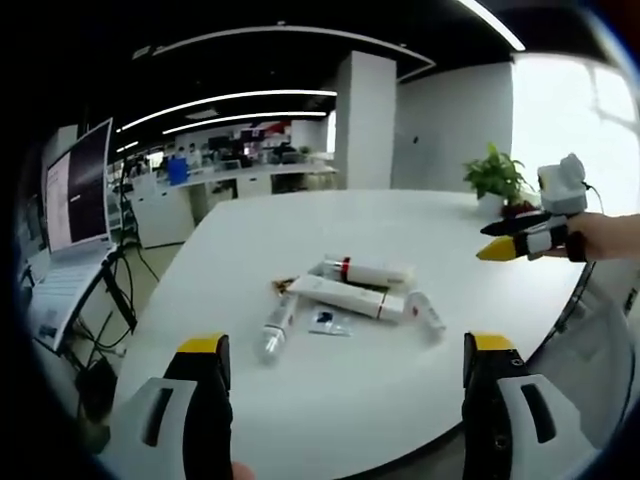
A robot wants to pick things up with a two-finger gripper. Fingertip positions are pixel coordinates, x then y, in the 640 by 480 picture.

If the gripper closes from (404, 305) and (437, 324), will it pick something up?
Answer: No

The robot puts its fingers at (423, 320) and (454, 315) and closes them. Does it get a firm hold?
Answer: No

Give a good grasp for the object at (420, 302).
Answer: [[411, 332], [450, 326]]

